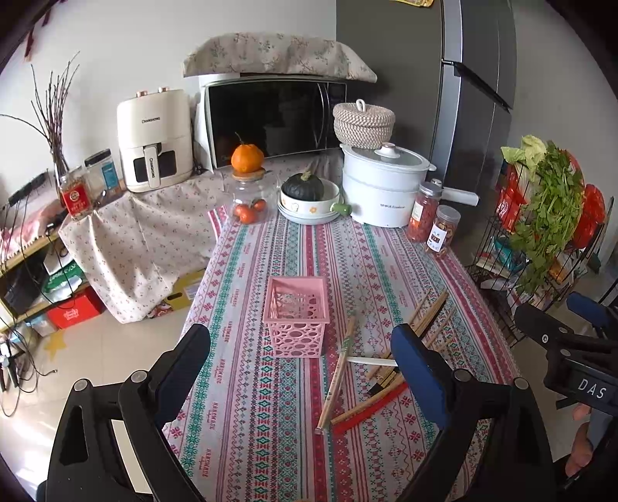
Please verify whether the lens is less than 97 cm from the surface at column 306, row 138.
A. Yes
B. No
A
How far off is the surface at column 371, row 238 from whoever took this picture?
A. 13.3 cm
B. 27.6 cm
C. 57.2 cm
C
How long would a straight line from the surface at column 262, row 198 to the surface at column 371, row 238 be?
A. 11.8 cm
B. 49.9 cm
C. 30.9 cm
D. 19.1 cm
C
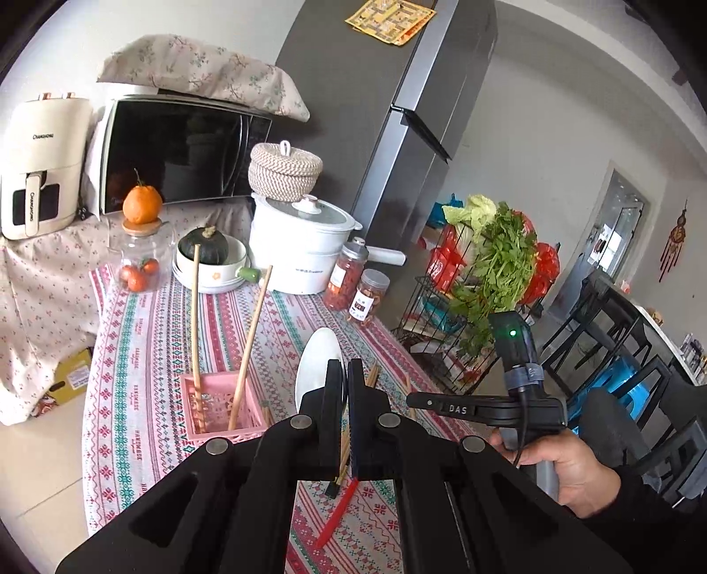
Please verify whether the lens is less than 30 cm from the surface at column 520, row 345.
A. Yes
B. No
A
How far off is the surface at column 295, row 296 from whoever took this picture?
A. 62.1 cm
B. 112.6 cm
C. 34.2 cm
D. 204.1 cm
A
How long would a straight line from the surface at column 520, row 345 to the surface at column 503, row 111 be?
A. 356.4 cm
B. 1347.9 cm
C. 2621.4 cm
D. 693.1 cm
A
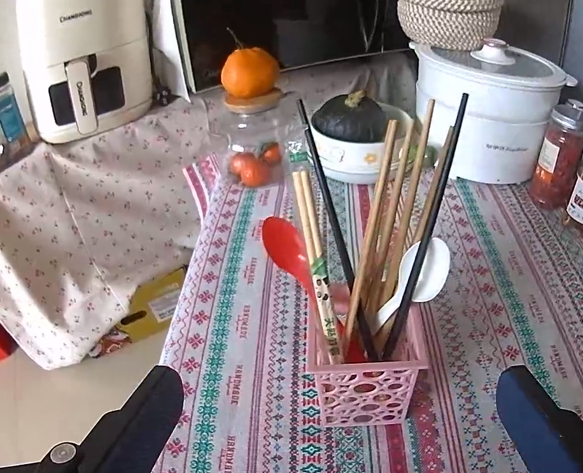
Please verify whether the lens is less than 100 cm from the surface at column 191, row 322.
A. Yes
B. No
A
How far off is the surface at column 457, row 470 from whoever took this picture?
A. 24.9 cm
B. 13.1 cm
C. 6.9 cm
A
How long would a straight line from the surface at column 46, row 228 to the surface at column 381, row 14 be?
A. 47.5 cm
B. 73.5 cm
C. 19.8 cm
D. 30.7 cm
B
